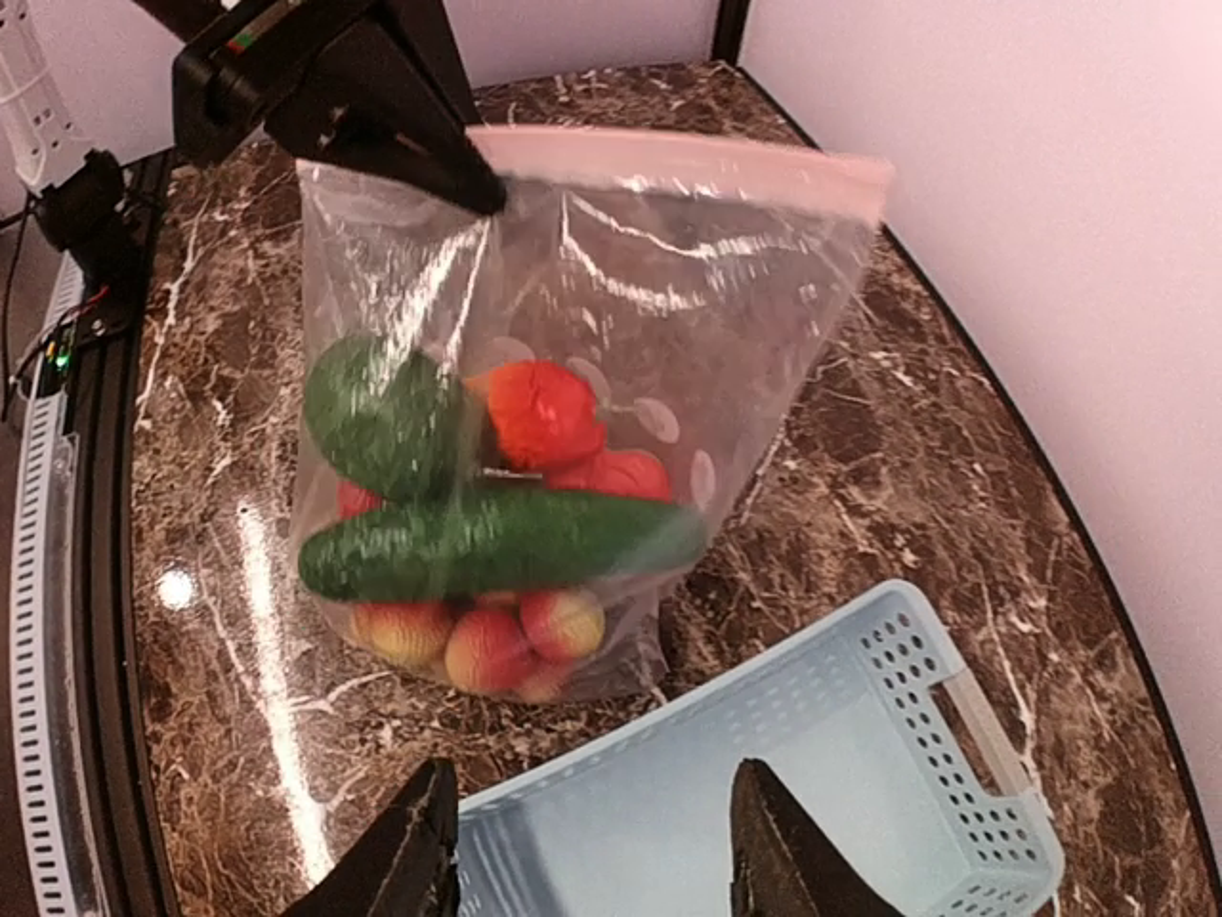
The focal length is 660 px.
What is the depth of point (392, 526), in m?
0.237
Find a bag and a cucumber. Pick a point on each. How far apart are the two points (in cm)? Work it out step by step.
Bag: pixel (455, 545), depth ≈ 23.7 cm
Cucumber: pixel (493, 539), depth ≈ 23.7 cm
Offset in the image plane ≈ 1.5 cm
Depth offset = 23.7 − 23.7 = 0.0 cm
Distance = √(offset in the image plane² + depth offset²) = √(1.5² + 0.0²) = 1.5 cm
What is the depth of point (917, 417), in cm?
47.6
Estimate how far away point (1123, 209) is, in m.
0.346
